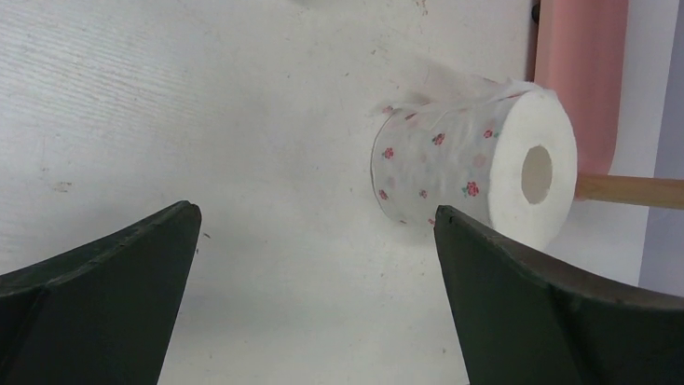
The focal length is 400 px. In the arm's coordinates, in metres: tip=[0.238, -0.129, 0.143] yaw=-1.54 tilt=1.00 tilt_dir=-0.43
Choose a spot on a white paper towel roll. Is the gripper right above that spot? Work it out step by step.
White paper towel roll: at (477, 154)
Going straight down, the gripper lands at: (202, 186)
Error right in the image ~ 0.141 m
Error up in the image ~ 0.023 m
Image right, in the arm's axes = (cos(yaw), sin(yaw)) = (cos(-1.54), sin(-1.54)) = (0.031, -1.000)
Image up, in the arm's axes = (-sin(yaw), cos(yaw)) = (1.000, 0.031)
Move = error right * image right + error up * image up = 0.141 * (0.031, -1.000) + 0.023 * (1.000, 0.031) = (0.027, -0.140) m
Target = tip + move = (0.238, -0.129) + (0.027, -0.140) = (0.265, -0.269) m
Distance to move = sqrt(0.027**2 + (-0.140)**2) = 0.143 m
Lined up (within 0.02 m)? 0.143 >= 0.02, so no
